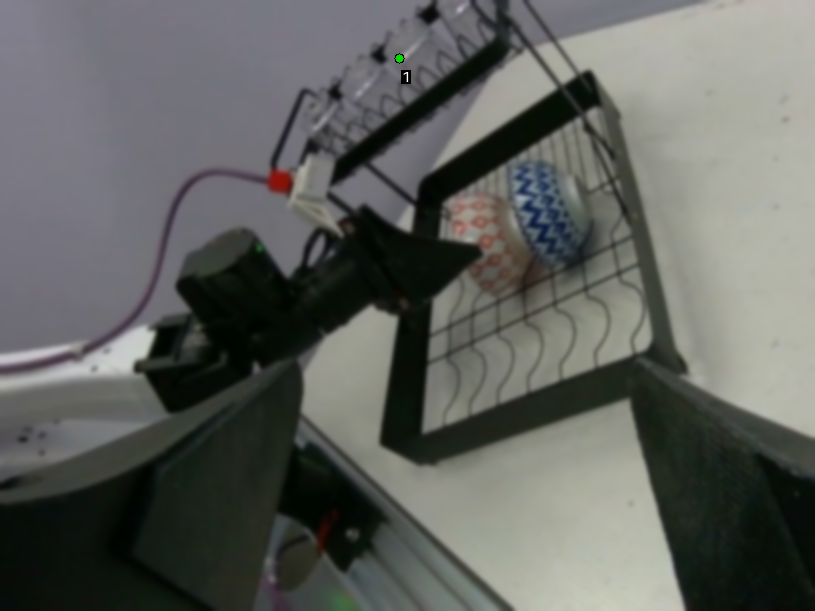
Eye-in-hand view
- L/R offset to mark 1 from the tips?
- left 6.3 cm
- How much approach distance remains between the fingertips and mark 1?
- 40.5 cm
